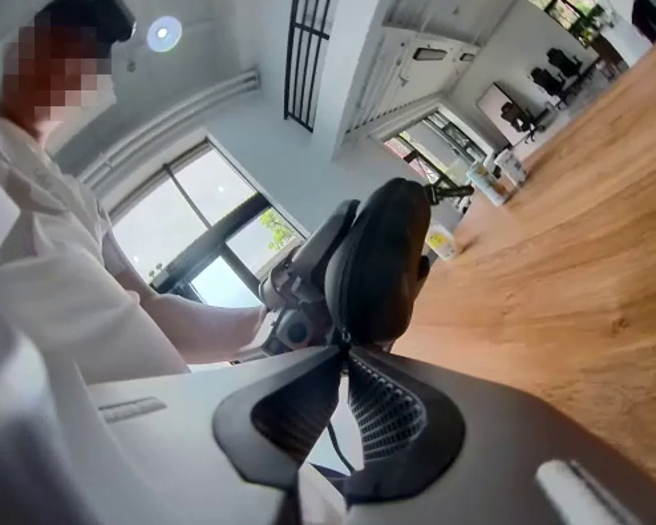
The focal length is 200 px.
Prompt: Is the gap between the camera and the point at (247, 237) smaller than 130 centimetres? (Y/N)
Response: N

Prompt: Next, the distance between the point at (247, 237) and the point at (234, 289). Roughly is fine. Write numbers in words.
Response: eighty-two centimetres

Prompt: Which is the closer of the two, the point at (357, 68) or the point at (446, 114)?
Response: the point at (357, 68)

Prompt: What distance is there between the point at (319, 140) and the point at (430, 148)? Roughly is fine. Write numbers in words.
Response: two hundred seventy-two centimetres

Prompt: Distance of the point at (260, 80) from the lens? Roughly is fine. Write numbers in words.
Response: two hundred eighty-five centimetres

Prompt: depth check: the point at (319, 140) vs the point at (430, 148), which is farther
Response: the point at (430, 148)

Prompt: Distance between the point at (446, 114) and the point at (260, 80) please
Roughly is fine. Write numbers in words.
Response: four hundred seventy-one centimetres

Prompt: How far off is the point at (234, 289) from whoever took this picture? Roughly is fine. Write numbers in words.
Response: two hundred seventy-six centimetres

